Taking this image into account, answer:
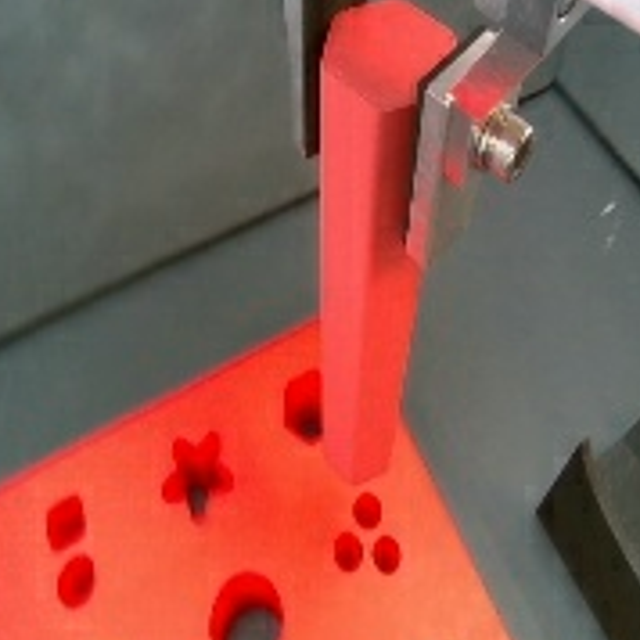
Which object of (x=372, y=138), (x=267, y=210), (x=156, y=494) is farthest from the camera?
(x=267, y=210)

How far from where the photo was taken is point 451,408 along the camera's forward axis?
390 mm

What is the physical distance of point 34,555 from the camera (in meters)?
0.294

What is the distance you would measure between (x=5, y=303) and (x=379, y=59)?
14.21 inches

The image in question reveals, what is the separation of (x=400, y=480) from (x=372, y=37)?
21.9cm

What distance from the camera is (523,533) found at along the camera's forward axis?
1.155 ft

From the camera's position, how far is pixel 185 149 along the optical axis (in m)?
0.427

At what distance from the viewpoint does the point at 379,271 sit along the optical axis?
6.14 inches

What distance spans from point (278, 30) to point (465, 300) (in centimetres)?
21.6

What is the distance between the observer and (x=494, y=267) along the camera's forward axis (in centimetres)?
44.4

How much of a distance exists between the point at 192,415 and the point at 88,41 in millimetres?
219

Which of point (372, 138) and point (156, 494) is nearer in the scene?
point (372, 138)

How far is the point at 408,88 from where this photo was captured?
122 mm

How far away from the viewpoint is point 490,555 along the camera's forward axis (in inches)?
13.62

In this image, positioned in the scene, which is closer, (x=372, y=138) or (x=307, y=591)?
(x=372, y=138)

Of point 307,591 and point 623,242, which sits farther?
point 623,242

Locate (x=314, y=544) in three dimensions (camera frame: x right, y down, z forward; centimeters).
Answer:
(-0.2, 8.8, 29.8)

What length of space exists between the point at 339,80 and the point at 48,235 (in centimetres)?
34.1

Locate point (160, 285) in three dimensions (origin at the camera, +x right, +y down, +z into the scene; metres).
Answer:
(-0.121, -0.020, 0.433)

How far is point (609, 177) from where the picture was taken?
1.617ft

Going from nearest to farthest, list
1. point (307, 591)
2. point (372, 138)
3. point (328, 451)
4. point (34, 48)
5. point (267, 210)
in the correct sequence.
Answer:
point (372, 138), point (328, 451), point (307, 591), point (34, 48), point (267, 210)

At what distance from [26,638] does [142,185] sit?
237 millimetres

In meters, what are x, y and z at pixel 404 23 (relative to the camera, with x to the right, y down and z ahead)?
(0.020, -0.053, 0.131)
